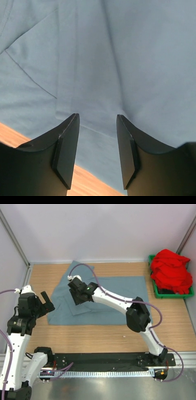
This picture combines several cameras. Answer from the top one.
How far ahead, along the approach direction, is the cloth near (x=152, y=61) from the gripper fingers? 95 mm
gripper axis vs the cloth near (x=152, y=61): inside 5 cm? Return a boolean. false
